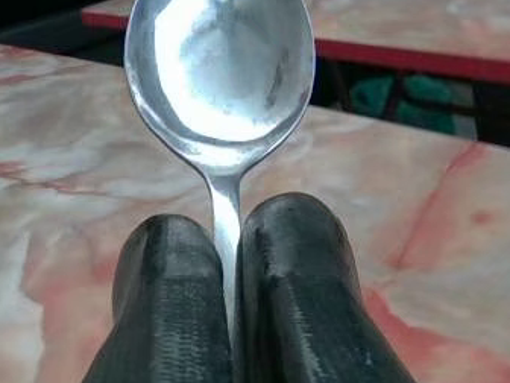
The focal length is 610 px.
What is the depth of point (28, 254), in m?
0.312
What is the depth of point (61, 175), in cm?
39.0
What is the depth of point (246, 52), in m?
0.125
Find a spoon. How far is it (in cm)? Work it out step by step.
Pixel: (220, 38)
Endpoints: (168, 148), (311, 84)
Size in the image = √((311 - 168)² + (148 - 84)²) = 157 px
Actual size ≈ 3.2 cm
Depth = focal length · actual size / size in the image = 610 · 3.2 / 157 = 12.4 cm
